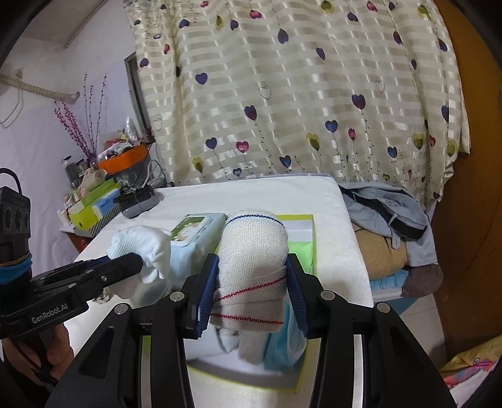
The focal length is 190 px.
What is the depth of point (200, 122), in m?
0.686
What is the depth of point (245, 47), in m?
0.483
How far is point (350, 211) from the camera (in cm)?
58.2
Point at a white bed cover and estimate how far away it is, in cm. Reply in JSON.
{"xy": [340, 266], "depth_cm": 26.0}
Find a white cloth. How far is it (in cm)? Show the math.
Pixel: (253, 251)
Edges: (219, 267), (285, 273)
Apparent span = √((285 − 219)² + (273 − 267)²) = 66 px
True span ≈ 3.8 cm
Depth = focal length × true span ÷ apparent span = 190 × 3.8 ÷ 66 = 10.9 cm
